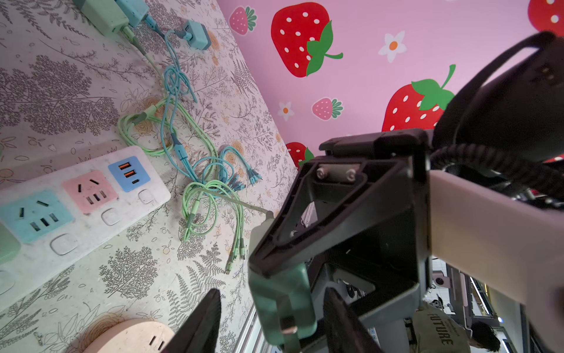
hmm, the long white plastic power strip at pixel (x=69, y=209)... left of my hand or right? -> left
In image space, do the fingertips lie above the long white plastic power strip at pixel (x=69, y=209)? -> no
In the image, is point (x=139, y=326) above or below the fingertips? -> below
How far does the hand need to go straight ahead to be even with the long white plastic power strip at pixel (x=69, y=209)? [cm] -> ~10.2 cm
